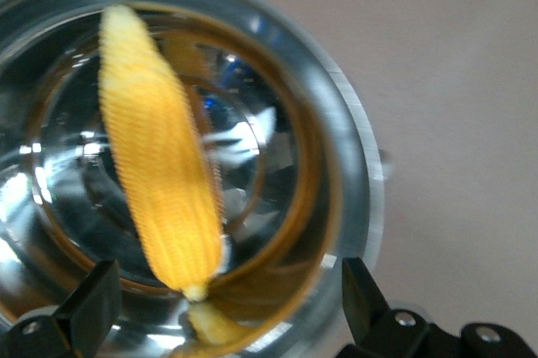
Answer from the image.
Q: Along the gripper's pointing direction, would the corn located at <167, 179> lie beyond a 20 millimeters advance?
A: Yes.
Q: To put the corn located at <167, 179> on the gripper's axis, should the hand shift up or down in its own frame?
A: Up.
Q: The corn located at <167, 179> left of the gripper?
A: Yes.
